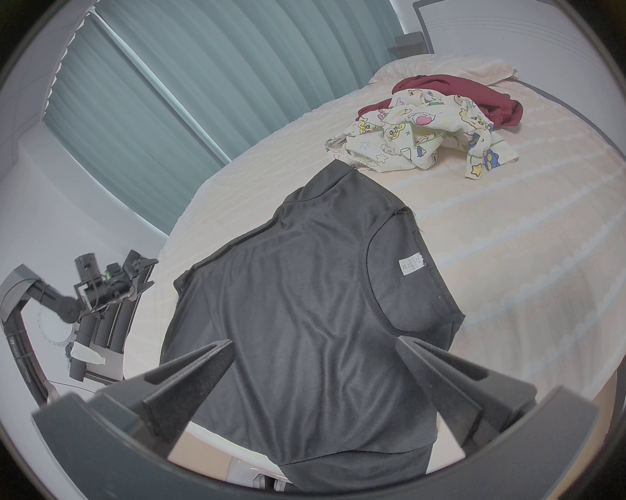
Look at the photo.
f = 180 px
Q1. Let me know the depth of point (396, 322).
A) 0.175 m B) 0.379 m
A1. A)

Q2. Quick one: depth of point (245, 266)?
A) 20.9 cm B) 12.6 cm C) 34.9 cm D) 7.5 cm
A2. C)

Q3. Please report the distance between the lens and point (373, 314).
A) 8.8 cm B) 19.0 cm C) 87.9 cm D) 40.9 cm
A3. B)

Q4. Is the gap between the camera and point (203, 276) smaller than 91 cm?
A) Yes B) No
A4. A)

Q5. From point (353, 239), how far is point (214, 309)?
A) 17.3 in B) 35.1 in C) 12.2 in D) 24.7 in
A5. C)

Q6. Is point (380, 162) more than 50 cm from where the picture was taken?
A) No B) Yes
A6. A)

